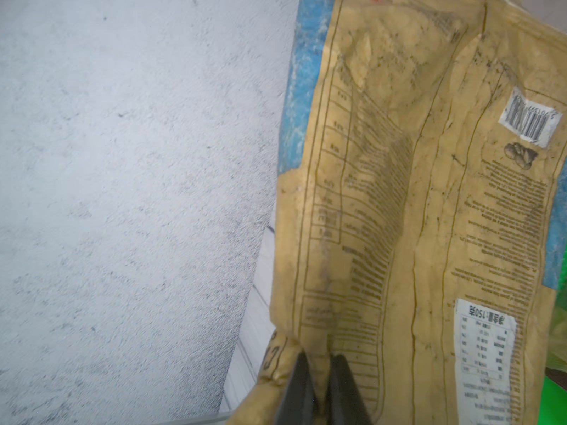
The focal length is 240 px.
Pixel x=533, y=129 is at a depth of 0.133 meters.
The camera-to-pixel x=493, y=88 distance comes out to 0.132 meters.
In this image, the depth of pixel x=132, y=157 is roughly 0.366 meters.
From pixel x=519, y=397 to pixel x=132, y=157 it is 0.460 meters.
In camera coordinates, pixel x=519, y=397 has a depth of 0.118 meters.
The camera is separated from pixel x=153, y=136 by 0.370 meters.
